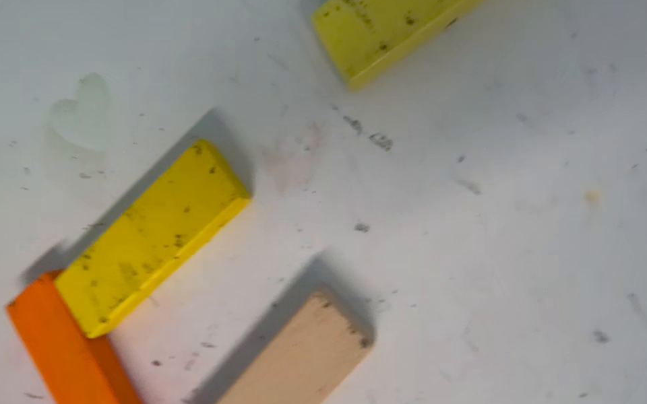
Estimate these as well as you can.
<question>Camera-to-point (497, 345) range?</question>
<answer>around 17.6 cm</answer>
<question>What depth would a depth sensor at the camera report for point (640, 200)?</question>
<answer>around 16.9 cm</answer>
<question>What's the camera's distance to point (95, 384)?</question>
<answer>around 19.0 cm</answer>
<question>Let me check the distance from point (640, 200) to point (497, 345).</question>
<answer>around 6.8 cm</answer>
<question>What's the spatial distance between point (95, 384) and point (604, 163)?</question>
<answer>around 21.9 cm</answer>
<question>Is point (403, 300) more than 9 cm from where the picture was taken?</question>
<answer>yes</answer>
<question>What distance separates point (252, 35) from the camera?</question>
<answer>around 19.5 cm</answer>
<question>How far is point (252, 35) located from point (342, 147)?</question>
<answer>around 6.0 cm</answer>
